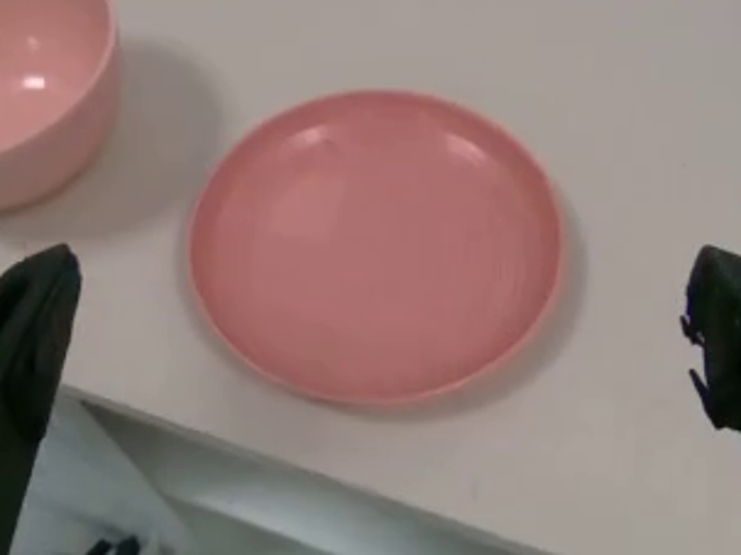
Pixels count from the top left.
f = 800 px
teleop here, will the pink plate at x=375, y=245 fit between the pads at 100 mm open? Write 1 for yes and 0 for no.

0

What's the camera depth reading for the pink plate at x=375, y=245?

About 371 mm

